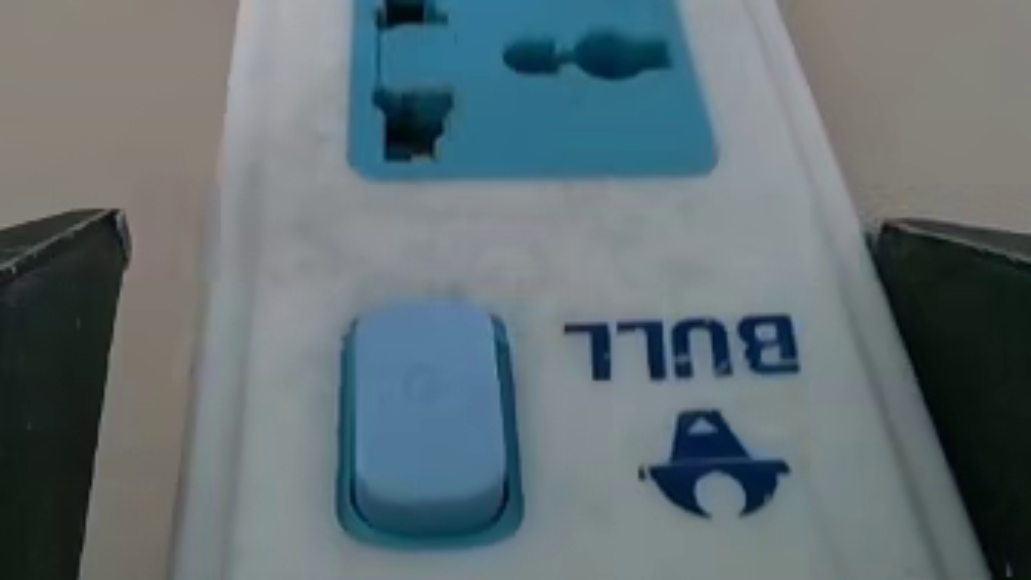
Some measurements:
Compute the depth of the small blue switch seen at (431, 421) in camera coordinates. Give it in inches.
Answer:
Around 3.2 inches.
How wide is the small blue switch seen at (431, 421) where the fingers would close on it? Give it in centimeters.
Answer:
Around 1.2 centimeters.
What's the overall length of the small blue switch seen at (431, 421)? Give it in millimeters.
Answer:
Around 18 millimeters.
